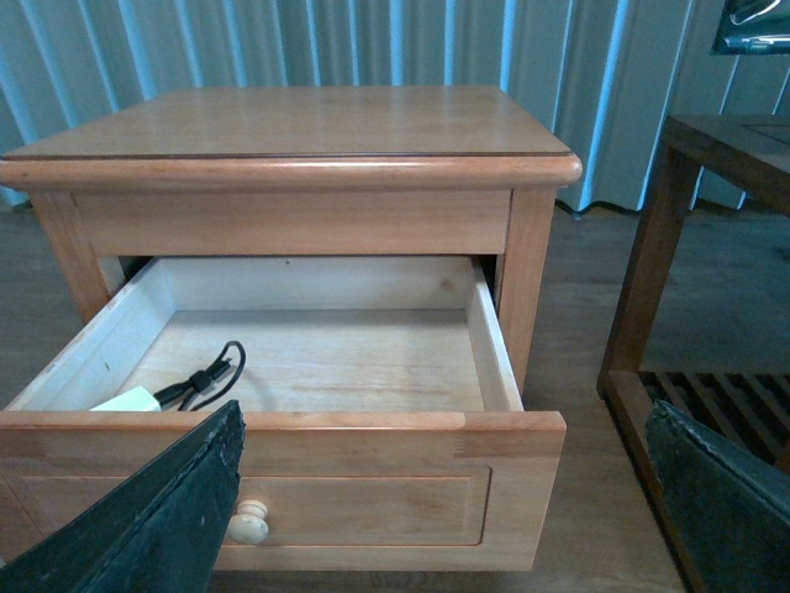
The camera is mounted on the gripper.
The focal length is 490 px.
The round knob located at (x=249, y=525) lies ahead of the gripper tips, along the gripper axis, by 0.106 meters.
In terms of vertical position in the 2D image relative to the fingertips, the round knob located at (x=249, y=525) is further down.
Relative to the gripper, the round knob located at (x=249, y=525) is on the left.
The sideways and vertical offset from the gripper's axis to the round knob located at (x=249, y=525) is 0.094 meters left and 0.187 meters down.
